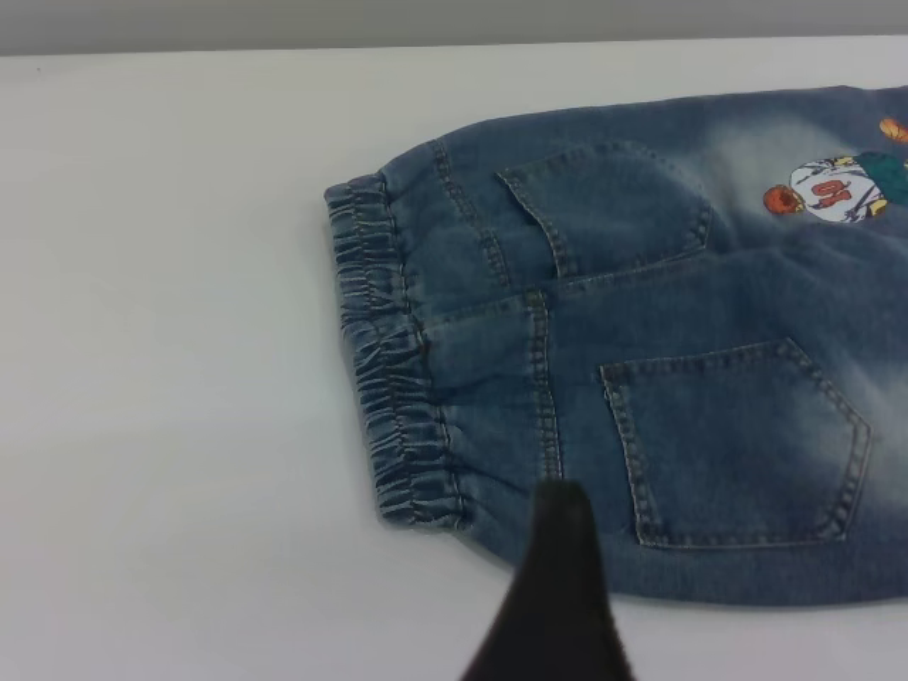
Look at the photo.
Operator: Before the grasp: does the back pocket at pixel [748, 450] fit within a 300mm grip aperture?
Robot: yes
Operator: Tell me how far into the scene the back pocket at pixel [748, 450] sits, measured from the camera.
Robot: 458mm
